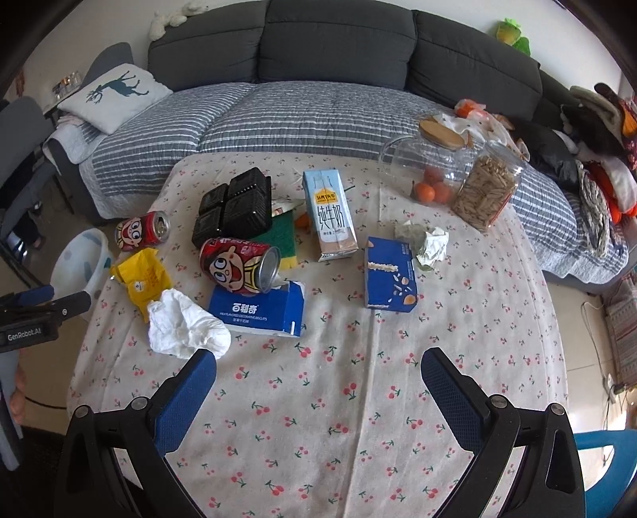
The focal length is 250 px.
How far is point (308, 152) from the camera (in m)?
0.46
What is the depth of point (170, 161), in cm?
47.4
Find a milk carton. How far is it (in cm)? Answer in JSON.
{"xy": [328, 215], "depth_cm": 29.1}
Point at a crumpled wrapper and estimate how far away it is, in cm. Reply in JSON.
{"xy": [427, 243], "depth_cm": 27.6}
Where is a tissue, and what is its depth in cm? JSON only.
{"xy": [185, 325], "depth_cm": 22.4}
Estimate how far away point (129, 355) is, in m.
0.23
